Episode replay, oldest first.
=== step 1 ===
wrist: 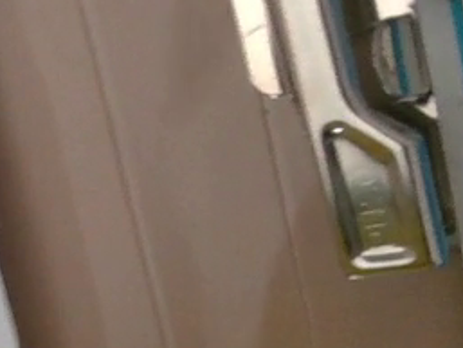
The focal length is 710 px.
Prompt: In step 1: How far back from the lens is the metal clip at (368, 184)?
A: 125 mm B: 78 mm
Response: B

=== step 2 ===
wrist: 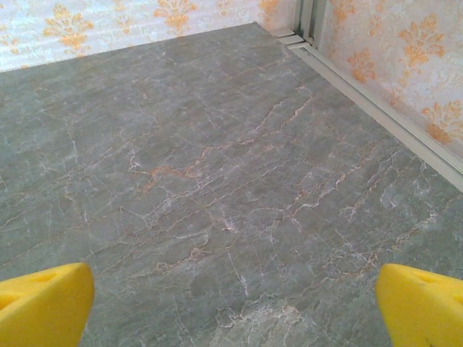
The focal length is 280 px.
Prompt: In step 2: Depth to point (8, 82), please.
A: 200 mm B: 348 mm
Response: B

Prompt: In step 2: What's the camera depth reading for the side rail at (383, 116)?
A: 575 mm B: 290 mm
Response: B

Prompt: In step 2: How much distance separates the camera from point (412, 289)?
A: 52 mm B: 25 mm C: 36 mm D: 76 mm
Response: D

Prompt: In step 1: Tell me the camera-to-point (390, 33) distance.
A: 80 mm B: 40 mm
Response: A

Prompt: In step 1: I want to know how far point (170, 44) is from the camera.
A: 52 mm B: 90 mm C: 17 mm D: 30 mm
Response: B

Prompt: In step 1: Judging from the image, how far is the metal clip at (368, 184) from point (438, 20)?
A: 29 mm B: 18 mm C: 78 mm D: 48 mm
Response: B

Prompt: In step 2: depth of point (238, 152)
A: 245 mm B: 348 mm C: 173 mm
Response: A

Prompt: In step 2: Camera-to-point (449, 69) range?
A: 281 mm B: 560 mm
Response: A

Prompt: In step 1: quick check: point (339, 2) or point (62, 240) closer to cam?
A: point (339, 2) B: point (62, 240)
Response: A

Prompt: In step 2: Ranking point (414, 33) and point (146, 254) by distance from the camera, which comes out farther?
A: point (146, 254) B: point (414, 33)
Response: B

